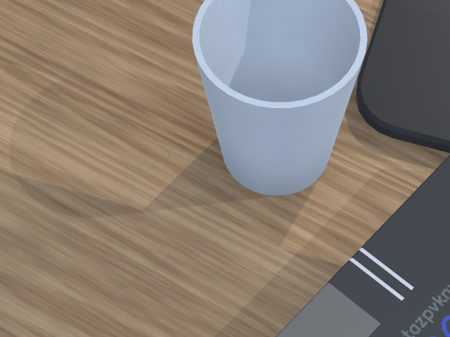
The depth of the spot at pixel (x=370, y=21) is 697 millimetres.
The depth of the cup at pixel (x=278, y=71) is 647 millimetres.
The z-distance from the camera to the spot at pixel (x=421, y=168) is 652 millimetres.
